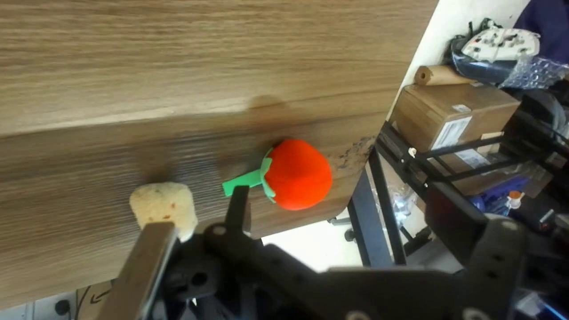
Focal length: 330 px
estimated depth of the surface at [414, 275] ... 0.090 meters
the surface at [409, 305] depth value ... 0.080 meters
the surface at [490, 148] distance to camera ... 1.449 meters
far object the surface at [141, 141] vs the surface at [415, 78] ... The surface at [415, 78]
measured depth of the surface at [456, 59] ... 1.249 meters
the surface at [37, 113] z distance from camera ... 0.163 meters
